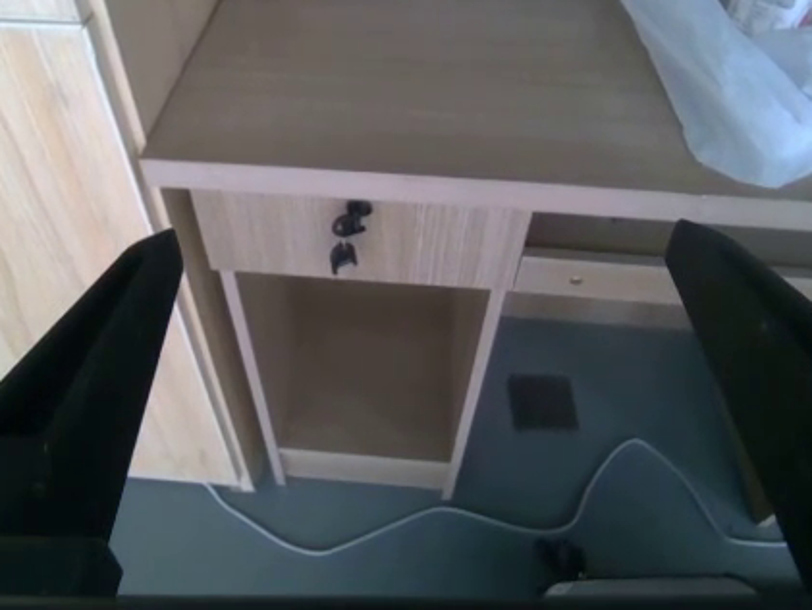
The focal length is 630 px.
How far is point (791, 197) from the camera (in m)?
0.483
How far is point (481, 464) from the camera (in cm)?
107.4
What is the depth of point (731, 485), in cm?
106.1
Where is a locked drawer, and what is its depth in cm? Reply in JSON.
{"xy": [278, 234], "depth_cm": 56.6}
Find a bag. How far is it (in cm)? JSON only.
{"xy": [772, 91], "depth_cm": 45.3}
